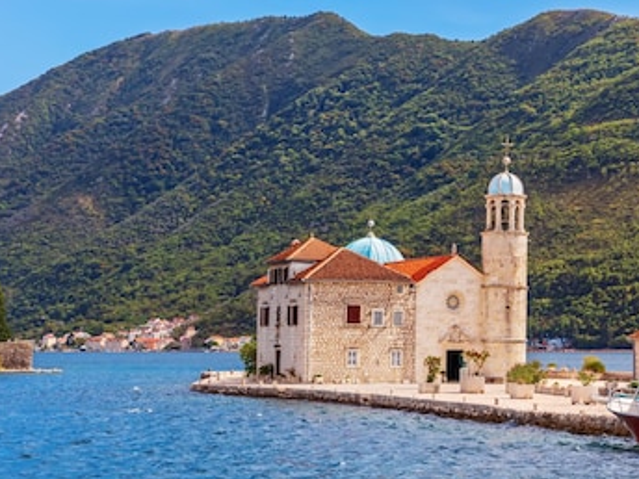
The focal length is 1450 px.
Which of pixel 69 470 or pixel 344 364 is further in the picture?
pixel 344 364

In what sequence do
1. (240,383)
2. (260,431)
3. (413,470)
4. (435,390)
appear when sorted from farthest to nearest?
(240,383) > (435,390) > (260,431) > (413,470)

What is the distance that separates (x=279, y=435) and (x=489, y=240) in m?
23.4

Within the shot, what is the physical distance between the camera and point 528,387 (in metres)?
63.3

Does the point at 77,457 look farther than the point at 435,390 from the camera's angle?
No

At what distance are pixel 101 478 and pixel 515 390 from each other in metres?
25.3

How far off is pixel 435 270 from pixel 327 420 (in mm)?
15680

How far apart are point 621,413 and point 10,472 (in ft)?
66.7

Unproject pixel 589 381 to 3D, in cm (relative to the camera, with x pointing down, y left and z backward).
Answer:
(678, -1288, -6899)

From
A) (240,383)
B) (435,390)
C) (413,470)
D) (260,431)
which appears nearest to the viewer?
(413,470)

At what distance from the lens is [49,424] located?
6374cm

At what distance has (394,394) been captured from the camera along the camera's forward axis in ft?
211

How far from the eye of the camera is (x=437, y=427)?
180ft

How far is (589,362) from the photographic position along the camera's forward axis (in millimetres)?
75145

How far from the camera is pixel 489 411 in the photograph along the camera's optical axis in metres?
57.5

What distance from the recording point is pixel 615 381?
71516 millimetres

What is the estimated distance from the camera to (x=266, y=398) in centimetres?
7302

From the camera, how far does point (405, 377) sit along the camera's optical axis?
72703mm

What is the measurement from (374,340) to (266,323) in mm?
7817

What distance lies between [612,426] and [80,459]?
62.4 ft

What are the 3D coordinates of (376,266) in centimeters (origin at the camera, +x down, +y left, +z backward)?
(132, -277, -7093)

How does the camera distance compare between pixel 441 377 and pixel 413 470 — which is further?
pixel 441 377

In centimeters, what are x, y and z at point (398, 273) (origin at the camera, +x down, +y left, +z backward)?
(168, -384, -7054)
